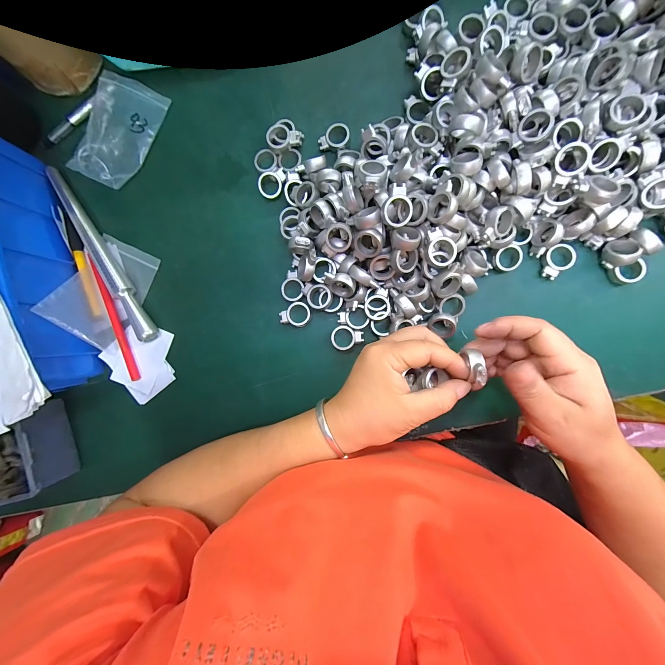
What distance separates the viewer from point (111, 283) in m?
0.310

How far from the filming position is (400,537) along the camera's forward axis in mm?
160

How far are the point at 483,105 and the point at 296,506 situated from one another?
35.6 cm

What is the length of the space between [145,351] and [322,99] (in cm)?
34.6

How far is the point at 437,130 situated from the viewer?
10.16 inches

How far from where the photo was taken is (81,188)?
33.2 centimetres

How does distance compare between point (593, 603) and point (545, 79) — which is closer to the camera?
point (593, 603)

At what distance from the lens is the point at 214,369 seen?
0.318 meters

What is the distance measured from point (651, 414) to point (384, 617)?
0.657 metres

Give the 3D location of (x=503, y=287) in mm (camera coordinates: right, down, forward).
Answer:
(174, -46, 285)

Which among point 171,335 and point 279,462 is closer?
point 279,462

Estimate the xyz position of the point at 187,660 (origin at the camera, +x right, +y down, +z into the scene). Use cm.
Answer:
(-5.3, 12.0, 10.2)

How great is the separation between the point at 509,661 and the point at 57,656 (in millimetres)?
181

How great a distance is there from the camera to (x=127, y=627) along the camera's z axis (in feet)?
0.409

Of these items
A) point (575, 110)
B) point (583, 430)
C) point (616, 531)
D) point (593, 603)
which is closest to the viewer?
point (593, 603)

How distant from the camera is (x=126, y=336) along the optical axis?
0.324 m

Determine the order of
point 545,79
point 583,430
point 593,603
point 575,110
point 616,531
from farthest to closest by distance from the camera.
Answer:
point 545,79 > point 575,110 > point 616,531 > point 583,430 > point 593,603

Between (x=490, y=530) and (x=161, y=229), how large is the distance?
0.414 metres

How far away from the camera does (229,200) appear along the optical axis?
31.7 cm

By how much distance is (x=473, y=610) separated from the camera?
0.135 meters

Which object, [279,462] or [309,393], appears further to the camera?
[309,393]

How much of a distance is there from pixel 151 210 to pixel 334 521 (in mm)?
370

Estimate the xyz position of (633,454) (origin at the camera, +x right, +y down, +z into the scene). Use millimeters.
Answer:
(213, 86, 197)
